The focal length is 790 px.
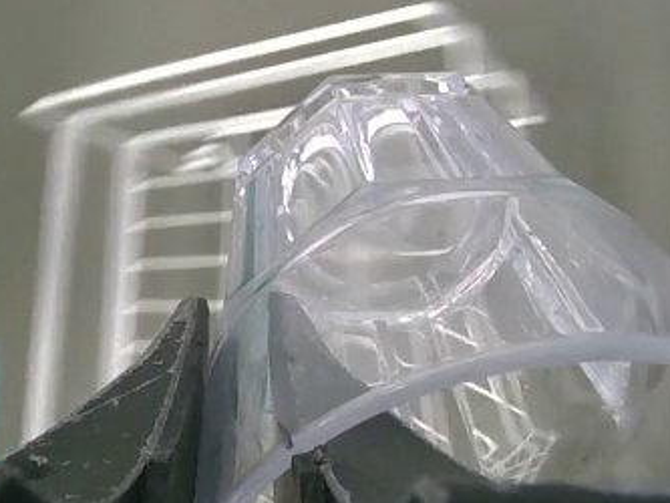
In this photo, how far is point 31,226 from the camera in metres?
0.639

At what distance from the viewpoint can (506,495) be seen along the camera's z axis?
0.035 m

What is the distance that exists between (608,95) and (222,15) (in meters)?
0.284

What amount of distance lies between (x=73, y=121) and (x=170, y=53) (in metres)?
0.142

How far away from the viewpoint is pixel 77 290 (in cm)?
59.4

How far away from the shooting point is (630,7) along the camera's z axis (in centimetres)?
40.6

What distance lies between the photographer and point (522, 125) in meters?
0.427

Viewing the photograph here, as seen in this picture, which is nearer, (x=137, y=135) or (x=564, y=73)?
(x=564, y=73)

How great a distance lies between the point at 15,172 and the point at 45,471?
0.652 metres

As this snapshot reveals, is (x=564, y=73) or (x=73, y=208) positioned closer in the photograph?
(x=564, y=73)

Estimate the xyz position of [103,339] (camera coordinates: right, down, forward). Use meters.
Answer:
(-0.170, 0.064, 0.569)

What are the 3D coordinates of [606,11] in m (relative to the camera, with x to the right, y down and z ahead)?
(0.139, -0.124, 0.412)

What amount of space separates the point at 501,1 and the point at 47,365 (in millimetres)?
332

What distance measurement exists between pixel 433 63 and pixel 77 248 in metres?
0.315

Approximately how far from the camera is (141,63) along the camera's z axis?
0.599 meters

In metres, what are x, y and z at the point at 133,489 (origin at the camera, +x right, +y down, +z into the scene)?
(-0.017, 0.020, 0.066)

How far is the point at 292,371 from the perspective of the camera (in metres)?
0.107

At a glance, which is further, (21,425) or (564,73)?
(21,425)

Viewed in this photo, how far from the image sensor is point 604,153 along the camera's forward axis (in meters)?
0.402

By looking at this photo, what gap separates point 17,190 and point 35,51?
13.0 centimetres

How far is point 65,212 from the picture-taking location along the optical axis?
45.9 cm
